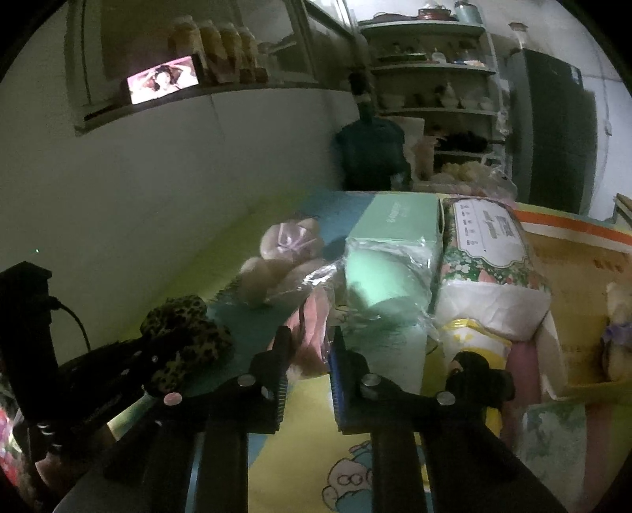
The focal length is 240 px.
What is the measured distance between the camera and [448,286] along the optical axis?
131mm

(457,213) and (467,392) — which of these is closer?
(467,392)

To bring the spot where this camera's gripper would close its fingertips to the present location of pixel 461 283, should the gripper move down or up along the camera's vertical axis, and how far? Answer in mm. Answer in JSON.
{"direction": "up", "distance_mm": 28}

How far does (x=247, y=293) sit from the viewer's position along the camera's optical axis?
20.3 cm

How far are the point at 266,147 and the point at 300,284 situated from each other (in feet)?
1.451

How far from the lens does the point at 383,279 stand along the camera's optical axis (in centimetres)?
12.9

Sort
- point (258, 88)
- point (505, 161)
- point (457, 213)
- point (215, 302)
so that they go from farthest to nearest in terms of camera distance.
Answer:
point (505, 161) → point (258, 88) → point (215, 302) → point (457, 213)

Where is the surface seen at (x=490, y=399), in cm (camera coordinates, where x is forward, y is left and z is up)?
(8.3, -8.9, -6.5)

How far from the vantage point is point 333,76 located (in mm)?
1072

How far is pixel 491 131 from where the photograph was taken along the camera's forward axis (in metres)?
1.338

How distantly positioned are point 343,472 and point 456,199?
0.252 meters

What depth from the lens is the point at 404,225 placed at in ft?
0.546

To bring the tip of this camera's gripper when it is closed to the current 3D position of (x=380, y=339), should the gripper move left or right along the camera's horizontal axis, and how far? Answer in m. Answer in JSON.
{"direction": "right", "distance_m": 0.041}

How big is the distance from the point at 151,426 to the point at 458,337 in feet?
0.529

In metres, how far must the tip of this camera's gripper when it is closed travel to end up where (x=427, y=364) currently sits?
0.085

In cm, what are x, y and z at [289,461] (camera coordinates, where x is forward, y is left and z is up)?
(11.3, 1.3, -11.5)

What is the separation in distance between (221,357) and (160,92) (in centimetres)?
40.1

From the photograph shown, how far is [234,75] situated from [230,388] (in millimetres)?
546

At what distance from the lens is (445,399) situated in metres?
0.063

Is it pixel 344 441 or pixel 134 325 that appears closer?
pixel 344 441

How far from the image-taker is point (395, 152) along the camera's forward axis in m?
0.818

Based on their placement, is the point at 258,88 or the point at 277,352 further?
the point at 258,88

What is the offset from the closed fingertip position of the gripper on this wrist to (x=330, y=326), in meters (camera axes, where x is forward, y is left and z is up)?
(-0.014, -0.008, 0.009)

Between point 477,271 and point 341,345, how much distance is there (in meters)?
0.097

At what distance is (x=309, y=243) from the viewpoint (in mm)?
224

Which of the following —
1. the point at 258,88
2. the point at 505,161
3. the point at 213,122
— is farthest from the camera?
the point at 505,161

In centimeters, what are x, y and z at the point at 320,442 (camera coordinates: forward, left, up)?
(12.0, -0.6, -10.5)
